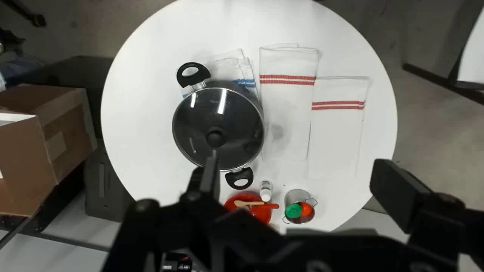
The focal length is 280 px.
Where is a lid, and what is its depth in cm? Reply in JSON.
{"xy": [217, 117], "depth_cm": 70.6}
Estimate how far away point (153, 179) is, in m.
0.98
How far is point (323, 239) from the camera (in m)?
0.10
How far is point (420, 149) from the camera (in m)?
1.63
